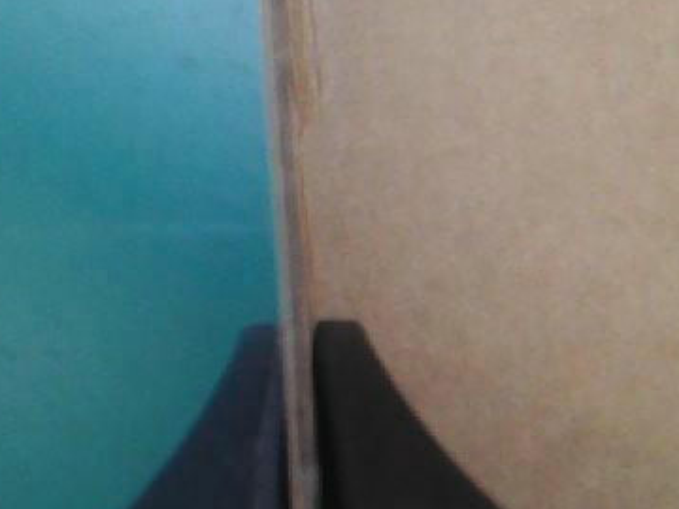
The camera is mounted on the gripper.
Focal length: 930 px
Not the pixel distance, the real one: how far is the spot at 272,185 from the spot at 36,432, in millimeters?
About 98 millimetres.
Not the pixel distance, the real one: how far is the spot at 63,298 from the spot at 161,336, in millimeters?
About 31 millimetres.
Not the pixel distance, the real one: how far is the spot at 2,349 from the spot at 214,166, in millimeters?
About 82 millimetres.
